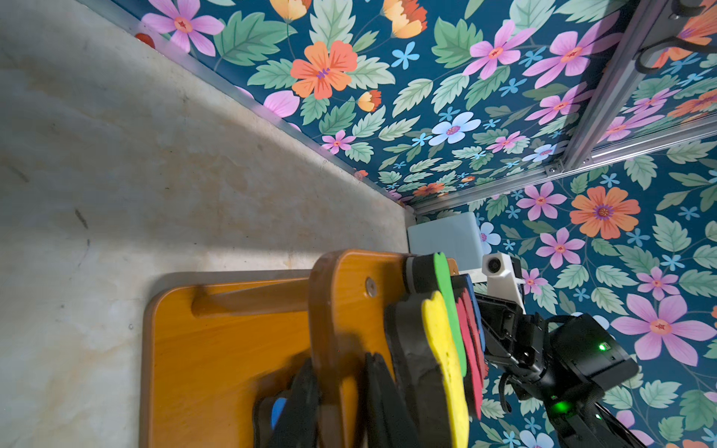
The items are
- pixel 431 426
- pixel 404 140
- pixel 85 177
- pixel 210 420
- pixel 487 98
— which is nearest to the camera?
pixel 431 426

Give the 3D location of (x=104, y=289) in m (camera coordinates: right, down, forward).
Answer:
(-0.139, 0.034, 0.143)

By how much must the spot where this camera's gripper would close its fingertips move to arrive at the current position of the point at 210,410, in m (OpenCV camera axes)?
(-0.092, 0.066, 0.073)

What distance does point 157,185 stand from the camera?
0.177 m

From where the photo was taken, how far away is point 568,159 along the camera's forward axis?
22.89 inches

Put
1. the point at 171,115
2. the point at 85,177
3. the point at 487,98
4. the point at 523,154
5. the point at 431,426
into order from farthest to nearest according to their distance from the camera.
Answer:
the point at 523,154
the point at 487,98
the point at 171,115
the point at 85,177
the point at 431,426

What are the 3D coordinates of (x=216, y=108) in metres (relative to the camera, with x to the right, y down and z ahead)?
(-0.122, -0.103, 0.234)

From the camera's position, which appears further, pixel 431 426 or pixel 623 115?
pixel 623 115

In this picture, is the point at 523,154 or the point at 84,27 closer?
the point at 84,27

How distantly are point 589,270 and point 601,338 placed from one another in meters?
0.451

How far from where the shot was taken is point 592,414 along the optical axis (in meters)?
0.286

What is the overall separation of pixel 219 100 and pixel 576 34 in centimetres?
41.9

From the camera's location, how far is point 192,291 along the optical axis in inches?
6.90

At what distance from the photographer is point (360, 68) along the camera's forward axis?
0.301 m

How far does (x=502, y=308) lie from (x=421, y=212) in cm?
54.6

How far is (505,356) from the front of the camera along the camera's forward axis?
0.270 metres

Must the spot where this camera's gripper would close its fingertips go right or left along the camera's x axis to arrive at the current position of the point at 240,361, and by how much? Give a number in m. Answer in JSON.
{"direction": "left", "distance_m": 0.082}

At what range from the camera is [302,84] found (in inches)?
12.07

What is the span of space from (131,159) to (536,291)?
84.6cm

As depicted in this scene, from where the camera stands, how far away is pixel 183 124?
0.203 metres

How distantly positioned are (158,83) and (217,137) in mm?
53

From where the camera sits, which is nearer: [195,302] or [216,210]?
[195,302]

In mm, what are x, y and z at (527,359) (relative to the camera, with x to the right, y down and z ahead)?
(197, 136, 271)

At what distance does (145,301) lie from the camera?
158mm

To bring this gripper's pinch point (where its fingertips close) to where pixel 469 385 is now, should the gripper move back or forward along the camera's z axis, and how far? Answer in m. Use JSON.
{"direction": "forward", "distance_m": 0.074}

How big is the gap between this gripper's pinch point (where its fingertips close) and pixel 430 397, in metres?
0.044

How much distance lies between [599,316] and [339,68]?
78.4cm
